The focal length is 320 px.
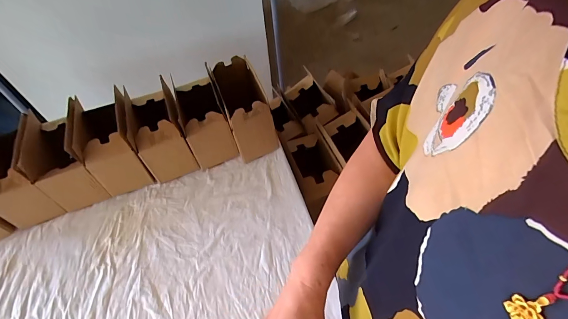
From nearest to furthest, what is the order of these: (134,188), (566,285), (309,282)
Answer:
(566,285)
(309,282)
(134,188)

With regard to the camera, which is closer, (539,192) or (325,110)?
(539,192)

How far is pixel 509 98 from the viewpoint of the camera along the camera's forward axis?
18.1 cm

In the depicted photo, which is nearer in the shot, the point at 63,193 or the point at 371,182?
the point at 371,182

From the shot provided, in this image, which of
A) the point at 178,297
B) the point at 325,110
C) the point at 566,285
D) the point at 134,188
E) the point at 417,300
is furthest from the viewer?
the point at 325,110

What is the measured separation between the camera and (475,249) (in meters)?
0.193

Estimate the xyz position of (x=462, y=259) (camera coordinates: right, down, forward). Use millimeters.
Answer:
(115, 65, 203)

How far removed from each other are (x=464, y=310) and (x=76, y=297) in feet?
2.422

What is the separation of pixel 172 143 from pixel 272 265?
0.364 meters

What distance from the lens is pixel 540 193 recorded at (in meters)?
0.161

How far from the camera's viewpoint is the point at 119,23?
83.4 cm

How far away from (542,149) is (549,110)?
0.068 feet

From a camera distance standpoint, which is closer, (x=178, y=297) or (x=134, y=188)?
(x=178, y=297)

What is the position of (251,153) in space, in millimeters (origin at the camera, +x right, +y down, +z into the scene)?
(-84, -16, 822)

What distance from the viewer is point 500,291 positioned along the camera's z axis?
0.181 m

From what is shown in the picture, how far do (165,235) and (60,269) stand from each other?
241 millimetres

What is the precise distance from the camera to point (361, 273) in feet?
1.194

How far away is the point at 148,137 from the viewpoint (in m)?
0.736

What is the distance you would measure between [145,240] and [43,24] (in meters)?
0.633

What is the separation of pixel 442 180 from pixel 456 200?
0.019 metres

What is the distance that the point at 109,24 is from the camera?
0.831 meters

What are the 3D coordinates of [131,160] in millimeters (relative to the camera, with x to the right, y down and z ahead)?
(-359, 4, 752)

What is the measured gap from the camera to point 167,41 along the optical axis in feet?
3.130
